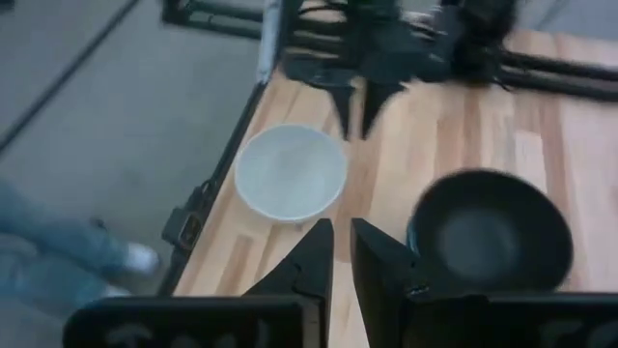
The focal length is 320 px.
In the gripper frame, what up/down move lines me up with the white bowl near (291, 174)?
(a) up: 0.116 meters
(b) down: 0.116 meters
b

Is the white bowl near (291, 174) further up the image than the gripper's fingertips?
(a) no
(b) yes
b

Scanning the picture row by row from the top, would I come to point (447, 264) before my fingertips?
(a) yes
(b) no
b

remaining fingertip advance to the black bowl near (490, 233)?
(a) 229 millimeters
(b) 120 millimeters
a

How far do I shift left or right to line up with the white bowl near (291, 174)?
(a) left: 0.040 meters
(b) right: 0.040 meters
a

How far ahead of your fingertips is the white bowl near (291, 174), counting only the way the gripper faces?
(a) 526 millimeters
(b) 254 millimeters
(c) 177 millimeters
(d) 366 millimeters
d

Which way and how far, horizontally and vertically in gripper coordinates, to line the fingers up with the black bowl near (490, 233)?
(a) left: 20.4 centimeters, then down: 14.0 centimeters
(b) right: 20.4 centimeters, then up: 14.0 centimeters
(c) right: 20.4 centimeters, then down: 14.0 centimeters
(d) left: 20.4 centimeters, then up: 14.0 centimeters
c

